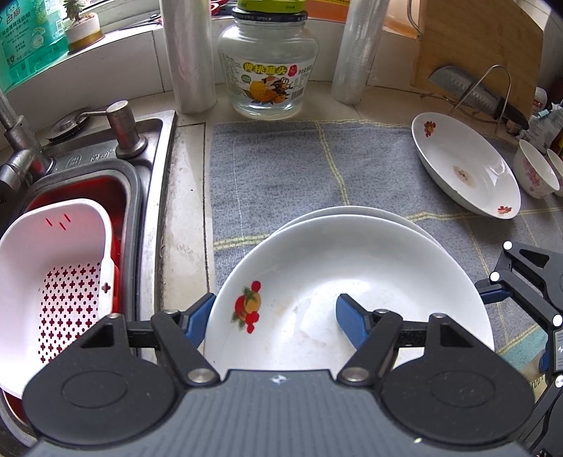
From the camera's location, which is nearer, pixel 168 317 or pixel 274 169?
pixel 168 317

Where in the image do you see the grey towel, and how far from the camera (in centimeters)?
(277, 165), 25.1 centimeters

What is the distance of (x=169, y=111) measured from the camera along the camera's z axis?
285 mm

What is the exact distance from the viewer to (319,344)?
14.3 cm

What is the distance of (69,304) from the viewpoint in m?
0.23

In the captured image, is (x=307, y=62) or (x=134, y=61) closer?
(x=307, y=62)

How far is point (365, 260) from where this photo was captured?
0.17m

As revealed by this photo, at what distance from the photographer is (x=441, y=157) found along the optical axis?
0.28 m

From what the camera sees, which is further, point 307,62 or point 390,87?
point 390,87

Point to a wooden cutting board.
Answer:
(482,45)

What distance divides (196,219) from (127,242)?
67mm

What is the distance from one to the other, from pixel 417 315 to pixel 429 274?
29mm

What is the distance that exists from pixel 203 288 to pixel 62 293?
211 mm

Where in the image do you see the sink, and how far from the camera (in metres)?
(155, 168), 0.235 metres

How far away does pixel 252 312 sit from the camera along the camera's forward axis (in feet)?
0.47

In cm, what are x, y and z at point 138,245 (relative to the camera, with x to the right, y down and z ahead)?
(-12.2, 0.7, 20.8)

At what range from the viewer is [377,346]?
7.2cm

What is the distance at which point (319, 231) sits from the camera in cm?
16.1

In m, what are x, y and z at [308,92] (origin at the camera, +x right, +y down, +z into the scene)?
(0.045, -0.207, 0.335)

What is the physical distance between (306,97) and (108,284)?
327 mm
